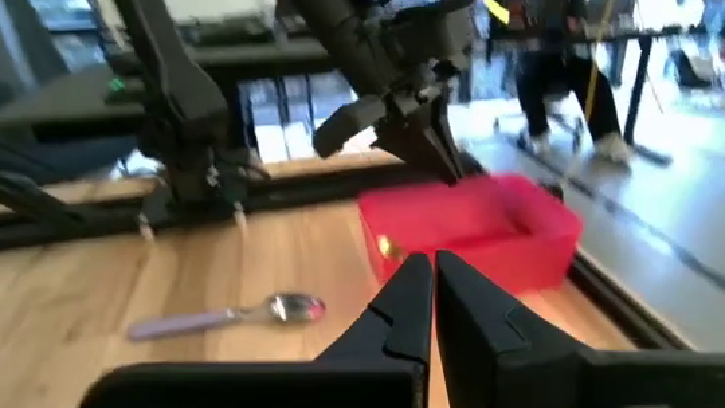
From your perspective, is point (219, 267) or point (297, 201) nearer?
point (219, 267)

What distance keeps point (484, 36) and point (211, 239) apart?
75.75 inches

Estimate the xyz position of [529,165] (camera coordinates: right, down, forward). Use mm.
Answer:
(1068, -245, 2706)

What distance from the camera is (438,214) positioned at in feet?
1.533

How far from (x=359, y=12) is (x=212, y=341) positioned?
11.56 inches

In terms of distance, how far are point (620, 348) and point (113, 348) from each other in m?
0.409

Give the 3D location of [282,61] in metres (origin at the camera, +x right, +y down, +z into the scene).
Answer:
(-0.152, -0.275, 0.839)

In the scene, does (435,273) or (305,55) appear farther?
(305,55)

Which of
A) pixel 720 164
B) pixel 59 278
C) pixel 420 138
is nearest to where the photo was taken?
pixel 420 138

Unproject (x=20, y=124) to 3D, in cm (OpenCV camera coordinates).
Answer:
(-60.4, -14.2, 79.7)

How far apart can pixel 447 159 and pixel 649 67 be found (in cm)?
302.6

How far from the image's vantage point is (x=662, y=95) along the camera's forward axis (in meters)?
3.536

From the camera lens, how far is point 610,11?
2167 mm

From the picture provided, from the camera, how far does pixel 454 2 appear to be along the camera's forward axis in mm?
308

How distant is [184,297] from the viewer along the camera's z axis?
42.5 centimetres

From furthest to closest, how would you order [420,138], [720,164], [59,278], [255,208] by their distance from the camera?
[720,164]
[255,208]
[59,278]
[420,138]

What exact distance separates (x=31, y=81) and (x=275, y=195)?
198.2 centimetres

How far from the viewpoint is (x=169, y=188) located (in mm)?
581

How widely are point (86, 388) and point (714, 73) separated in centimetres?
481.5

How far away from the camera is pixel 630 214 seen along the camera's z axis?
2106mm

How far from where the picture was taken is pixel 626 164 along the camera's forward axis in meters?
2.627

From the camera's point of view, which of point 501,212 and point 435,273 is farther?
point 501,212

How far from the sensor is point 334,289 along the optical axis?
41.9 centimetres
